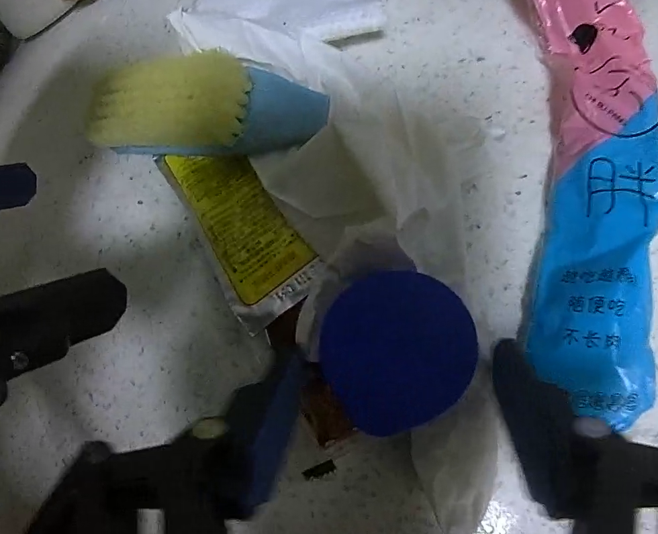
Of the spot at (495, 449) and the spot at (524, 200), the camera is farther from the spot at (524, 200).
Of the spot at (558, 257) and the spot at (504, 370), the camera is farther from the spot at (558, 257).
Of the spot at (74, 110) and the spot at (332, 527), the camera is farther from the spot at (74, 110).
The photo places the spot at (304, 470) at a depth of 123mm.
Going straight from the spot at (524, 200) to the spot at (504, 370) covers 70mm.
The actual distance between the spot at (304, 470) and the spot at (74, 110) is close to 222mm.
